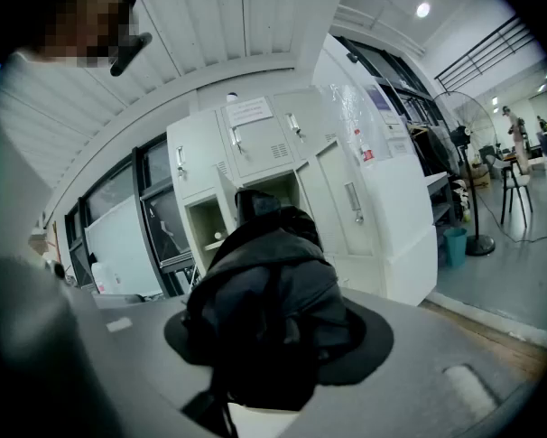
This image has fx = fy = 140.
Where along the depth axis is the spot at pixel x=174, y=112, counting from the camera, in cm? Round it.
103
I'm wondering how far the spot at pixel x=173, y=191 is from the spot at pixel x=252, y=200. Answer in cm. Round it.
155
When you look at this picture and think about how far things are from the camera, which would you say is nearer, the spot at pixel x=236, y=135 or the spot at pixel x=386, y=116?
spot at pixel x=236, y=135
